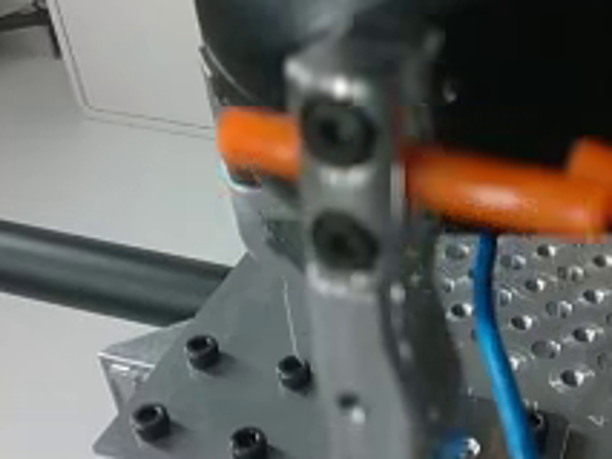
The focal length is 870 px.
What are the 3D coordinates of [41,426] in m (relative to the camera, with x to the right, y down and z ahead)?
(-0.362, 0.274, 1.252)

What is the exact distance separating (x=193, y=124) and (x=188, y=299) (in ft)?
4.778

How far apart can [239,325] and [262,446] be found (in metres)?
0.056

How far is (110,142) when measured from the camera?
5.908 ft

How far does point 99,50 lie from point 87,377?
71.4cm

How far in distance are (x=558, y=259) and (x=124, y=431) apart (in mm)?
154

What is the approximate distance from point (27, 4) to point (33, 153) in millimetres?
451

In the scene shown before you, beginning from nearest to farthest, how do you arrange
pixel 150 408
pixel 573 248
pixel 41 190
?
pixel 150 408, pixel 573 248, pixel 41 190

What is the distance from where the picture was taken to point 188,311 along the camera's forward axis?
35.0cm

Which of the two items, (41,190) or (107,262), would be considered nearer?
(107,262)

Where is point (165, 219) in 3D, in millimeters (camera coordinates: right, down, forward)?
(-242, -16, 1572)

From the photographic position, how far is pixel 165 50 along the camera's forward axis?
66.60 inches

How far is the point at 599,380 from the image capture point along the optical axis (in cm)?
25.0

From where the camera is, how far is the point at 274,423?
0.248 meters

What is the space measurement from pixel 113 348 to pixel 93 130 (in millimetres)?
1601

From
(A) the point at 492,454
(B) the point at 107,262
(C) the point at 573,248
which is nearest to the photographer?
(A) the point at 492,454

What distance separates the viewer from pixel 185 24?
5.364 ft

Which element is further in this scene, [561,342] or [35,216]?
[35,216]

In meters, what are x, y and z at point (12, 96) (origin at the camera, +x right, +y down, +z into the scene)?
(-0.617, -0.281, 1.994)

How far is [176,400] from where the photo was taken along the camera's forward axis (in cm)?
25.8

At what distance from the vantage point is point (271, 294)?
296 millimetres

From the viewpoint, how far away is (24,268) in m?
0.379

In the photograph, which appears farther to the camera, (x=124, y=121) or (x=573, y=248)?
(x=124, y=121)
